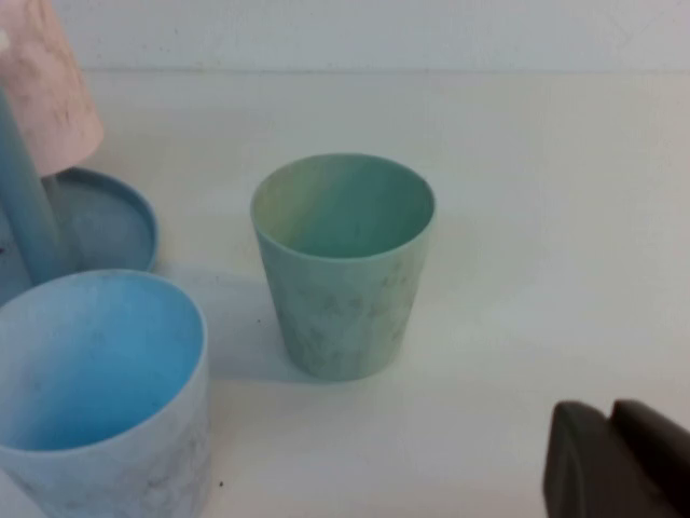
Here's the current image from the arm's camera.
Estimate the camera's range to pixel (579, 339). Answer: approximately 34.7 centimeters
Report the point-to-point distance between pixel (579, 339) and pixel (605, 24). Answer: approximately 33.3 centimeters
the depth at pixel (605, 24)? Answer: approximately 55.4 centimeters
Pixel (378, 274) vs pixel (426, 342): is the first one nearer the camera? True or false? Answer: true
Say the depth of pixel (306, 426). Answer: approximately 30.3 centimeters
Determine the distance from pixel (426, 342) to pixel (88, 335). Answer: approximately 16.9 centimeters
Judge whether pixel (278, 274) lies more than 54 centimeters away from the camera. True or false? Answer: false
